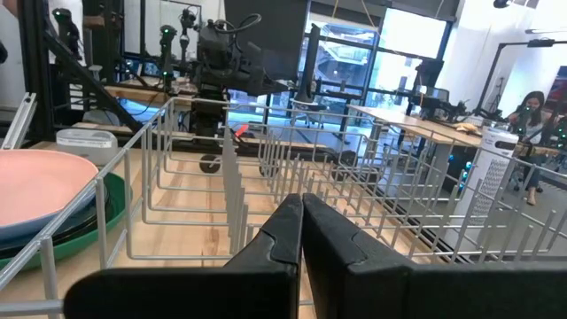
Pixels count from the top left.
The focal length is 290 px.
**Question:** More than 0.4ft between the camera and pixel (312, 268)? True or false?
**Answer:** false

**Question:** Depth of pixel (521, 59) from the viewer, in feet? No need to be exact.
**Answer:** 11ft

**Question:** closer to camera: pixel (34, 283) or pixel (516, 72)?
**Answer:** pixel (34, 283)

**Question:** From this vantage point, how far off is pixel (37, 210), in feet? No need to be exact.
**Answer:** 1ft

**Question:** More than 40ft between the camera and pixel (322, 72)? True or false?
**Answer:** false

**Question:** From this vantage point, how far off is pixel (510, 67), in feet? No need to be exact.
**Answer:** 11ft

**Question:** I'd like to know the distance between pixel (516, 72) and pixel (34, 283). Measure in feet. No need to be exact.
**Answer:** 15ft

